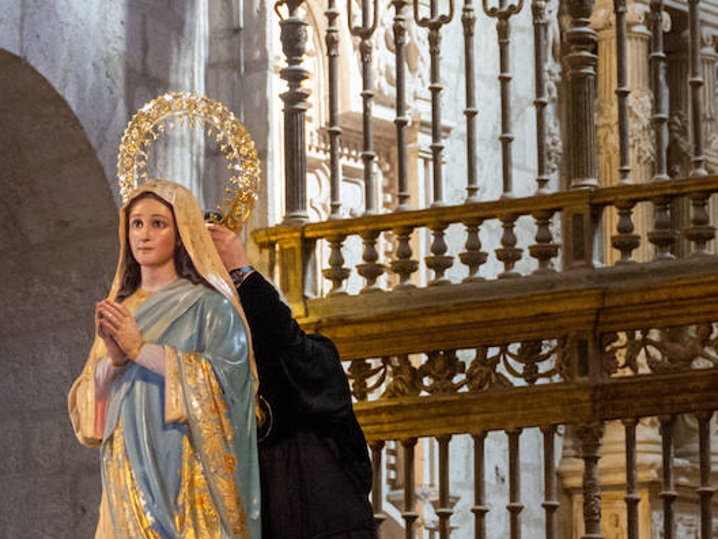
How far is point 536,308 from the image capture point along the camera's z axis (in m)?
9.05

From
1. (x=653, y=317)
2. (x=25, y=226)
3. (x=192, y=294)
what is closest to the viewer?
(x=192, y=294)

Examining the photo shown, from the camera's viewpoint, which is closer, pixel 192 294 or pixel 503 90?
pixel 192 294

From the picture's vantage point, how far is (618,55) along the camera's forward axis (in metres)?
9.01

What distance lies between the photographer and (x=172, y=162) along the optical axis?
10480 millimetres

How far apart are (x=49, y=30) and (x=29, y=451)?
1.87 m

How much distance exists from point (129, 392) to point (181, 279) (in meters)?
0.40

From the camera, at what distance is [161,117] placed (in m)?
7.38

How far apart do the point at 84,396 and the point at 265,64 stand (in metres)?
4.34

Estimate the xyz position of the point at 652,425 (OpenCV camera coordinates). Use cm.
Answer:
(143, 76, 1196)

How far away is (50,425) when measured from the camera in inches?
414

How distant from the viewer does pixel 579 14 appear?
9564 millimetres

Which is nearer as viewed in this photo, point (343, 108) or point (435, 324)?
point (435, 324)

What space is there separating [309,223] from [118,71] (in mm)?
1303

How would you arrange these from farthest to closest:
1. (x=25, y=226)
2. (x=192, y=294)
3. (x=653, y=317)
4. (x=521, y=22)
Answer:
(x=521, y=22), (x=25, y=226), (x=653, y=317), (x=192, y=294)

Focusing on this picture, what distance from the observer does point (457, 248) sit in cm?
1164

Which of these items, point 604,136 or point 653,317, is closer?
point 653,317

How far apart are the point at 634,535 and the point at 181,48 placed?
3.39 metres

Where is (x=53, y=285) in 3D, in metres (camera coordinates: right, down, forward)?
(-1.34, 0.07, 10.59)

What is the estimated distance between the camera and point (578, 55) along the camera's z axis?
373 inches

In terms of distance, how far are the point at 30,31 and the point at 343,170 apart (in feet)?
7.36

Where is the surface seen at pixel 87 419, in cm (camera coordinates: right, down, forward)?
(-75, 41, 664)

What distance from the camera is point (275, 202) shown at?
1051 cm
